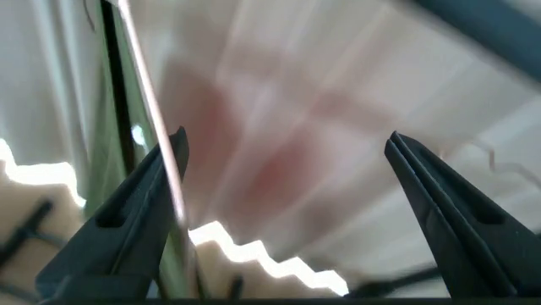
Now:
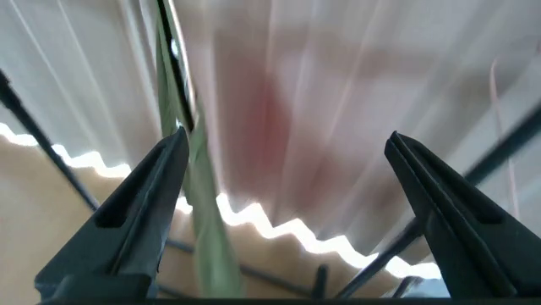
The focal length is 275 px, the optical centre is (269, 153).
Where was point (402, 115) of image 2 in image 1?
[347, 158]
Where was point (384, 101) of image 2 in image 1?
[333, 141]
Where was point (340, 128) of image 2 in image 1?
[284, 155]
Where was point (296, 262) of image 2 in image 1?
[213, 271]
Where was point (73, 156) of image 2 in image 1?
out of view
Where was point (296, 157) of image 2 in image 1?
[232, 173]
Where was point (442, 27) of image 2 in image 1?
[404, 91]
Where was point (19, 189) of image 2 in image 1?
out of view
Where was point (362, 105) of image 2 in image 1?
[311, 140]
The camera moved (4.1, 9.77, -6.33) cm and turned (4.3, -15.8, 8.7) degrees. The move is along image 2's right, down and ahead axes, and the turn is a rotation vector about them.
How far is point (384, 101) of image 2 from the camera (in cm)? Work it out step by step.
In image 1: (333, 141)
Lens distortion: small
Without the rotation = (333, 141) rotated by (-4.3, 15.8, -8.7) degrees = (419, 145)
Shift in y = 145 - 101 = 44 px
Pixels from centre = 145 - 153 = -8 px
Depth = (focal length * move down - pixels from centre * move ahead) / shift = (275 * 9.77 - (-8) * (-6.33)) / 44 = (2686.75 - 50.64) / 44 = 2636.11 / 44 = 59.9 cm
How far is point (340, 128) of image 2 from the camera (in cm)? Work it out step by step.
In image 1: (284, 155)
Lens distortion: small
Without the rotation = (284, 155) rotated by (-4.3, 15.8, -8.7) degrees = (365, 168)
Shift in y = 168 - 128 = 40 px
Pixels from centre = 168 - 153 = 15 px
Depth = (focal length * move down - pixels from centre * move ahead) / shift = (275 * 9.77 - 15 * (-6.33)) / 40 = (2686.75 - (-94.95)) / 40 = 2781.7 / 40 = 69.5 cm
